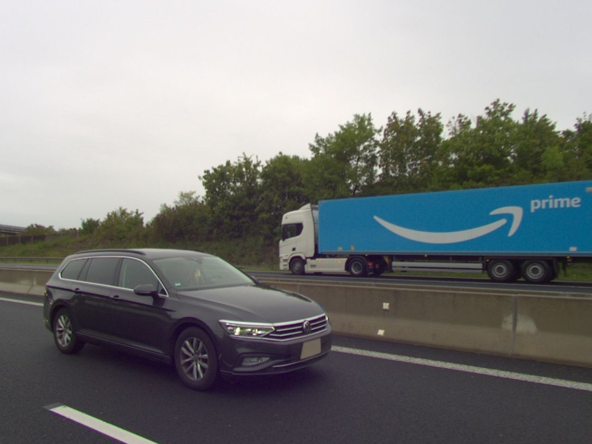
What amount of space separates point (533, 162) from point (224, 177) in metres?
24.7

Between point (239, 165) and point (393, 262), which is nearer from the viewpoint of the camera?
point (393, 262)

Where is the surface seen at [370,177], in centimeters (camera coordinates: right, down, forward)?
(527, -312, 3596)

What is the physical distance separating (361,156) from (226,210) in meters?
13.6

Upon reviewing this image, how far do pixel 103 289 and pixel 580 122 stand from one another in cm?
3247

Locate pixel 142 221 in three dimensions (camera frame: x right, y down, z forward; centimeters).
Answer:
(-1929, -8, 5883)

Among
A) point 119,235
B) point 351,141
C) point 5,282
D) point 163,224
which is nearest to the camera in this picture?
point 5,282

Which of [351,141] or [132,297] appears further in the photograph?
[351,141]

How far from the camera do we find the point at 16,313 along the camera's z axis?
11.1m

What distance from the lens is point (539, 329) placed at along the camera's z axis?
6549 mm

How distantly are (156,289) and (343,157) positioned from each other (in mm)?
33280

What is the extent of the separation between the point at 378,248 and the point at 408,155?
12.2m

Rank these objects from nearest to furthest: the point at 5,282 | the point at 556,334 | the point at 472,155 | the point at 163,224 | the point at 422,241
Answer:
the point at 556,334 < the point at 5,282 < the point at 422,241 < the point at 472,155 < the point at 163,224

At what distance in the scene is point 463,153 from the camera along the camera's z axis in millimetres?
35208

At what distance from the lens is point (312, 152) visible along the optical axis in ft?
125

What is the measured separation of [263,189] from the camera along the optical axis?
46.6m

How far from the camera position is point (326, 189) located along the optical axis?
1607 inches

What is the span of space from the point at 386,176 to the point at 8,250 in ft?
207

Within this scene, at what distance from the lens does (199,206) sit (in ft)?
163

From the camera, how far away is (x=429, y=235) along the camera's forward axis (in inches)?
917

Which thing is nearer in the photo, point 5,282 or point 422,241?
point 5,282

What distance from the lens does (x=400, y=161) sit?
36604 mm

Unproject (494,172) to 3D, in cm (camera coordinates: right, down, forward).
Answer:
(1230, -299, 3181)
